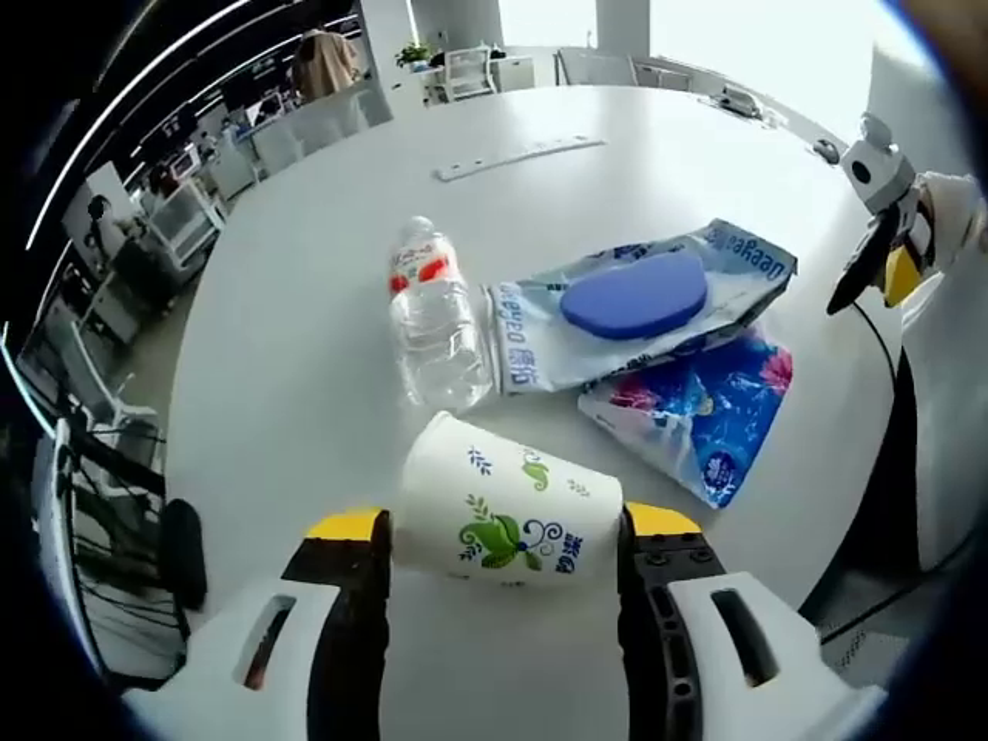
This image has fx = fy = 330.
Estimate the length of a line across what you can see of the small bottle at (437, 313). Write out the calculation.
Real size ~ 4.9 cm
Edges: (393, 325), (469, 305)
Size in pixels = sqrt((469 - 393)**2 + (325 - 305)**2) = 79 px
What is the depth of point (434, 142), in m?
0.50
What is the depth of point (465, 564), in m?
0.10
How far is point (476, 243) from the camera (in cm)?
30.1
